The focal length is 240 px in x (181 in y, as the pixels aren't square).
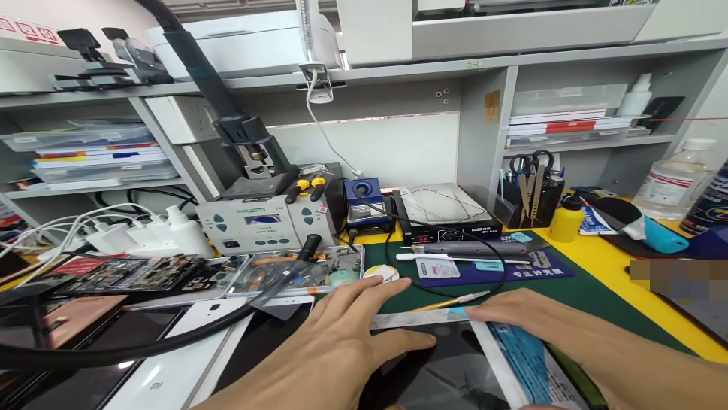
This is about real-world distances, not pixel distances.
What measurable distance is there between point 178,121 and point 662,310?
0.68 meters

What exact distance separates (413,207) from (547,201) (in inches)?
8.96

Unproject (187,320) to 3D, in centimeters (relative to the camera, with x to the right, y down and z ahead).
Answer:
(-20.1, 17.4, 30.9)

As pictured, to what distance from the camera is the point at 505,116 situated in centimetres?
34.5

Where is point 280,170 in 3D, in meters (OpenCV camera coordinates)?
(-0.138, -0.079, 0.412)

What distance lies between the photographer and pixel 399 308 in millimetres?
292

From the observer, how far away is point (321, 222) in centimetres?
38.0

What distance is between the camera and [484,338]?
0.688 ft

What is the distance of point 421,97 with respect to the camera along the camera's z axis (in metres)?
0.49

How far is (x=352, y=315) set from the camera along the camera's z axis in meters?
0.19

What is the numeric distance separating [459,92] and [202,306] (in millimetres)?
638

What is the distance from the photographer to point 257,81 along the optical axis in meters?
0.34

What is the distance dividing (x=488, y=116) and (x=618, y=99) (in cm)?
19.9

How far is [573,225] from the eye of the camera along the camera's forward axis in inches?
13.82

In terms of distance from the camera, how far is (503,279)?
29.5 centimetres

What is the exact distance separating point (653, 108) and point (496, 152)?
310 millimetres

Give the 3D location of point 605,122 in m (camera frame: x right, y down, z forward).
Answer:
(0.379, -0.171, 0.336)

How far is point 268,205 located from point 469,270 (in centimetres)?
31.1
